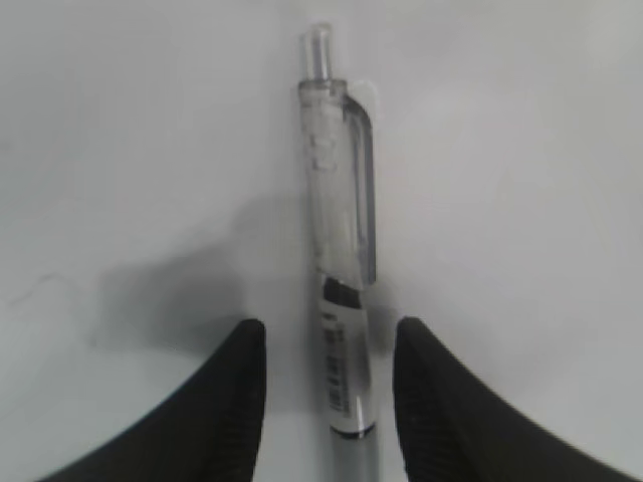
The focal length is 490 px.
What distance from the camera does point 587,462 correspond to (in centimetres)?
6.5

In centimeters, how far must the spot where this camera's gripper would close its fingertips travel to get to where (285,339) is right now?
1.3

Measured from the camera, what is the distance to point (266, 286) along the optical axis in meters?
0.122

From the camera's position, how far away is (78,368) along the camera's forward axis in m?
0.122

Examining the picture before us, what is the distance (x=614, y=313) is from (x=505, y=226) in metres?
0.039

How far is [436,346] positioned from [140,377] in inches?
2.89

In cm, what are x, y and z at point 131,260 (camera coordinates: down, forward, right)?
(0.8, 11.8, -4.5)

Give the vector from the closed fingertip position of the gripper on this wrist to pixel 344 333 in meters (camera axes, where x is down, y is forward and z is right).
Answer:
(-0.006, -0.004, 0.003)

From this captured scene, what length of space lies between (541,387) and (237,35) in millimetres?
118

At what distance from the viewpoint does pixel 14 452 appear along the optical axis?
0.412 ft

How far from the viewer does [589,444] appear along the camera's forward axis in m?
0.139

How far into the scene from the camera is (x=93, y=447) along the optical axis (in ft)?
0.416

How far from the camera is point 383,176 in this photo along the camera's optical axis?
0.119 metres

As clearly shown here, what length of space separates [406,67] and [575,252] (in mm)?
64

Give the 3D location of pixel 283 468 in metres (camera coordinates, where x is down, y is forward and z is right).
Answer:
(0.065, 0.132, -0.010)

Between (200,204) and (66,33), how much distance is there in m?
0.046

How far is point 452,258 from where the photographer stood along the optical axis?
0.124 m

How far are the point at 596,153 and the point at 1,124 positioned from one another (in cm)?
13.8

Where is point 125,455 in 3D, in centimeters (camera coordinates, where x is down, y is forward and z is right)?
(3.1, 6.7, -2.6)

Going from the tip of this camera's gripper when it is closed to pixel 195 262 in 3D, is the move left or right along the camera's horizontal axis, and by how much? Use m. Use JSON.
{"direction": "left", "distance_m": 0.033}

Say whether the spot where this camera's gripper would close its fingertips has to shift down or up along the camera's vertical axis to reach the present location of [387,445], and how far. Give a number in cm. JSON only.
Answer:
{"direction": "down", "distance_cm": 2.8}

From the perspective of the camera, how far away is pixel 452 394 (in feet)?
0.277
